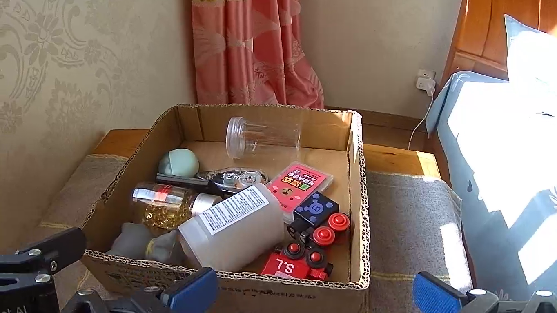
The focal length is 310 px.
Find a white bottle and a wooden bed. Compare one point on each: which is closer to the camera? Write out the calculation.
White bottle: pixel (232, 226), depth: about 23.5 cm
Wooden bed: pixel (543, 23), depth: about 87.7 cm
Depths: 23.5 < 87.7
Answer: white bottle
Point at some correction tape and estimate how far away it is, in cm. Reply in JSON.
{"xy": [237, 178], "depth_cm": 33.9}
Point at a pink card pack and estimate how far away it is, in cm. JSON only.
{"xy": [300, 185], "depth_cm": 34.0}
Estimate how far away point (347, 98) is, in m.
1.439
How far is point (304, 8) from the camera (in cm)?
112.5
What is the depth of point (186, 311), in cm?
9.6
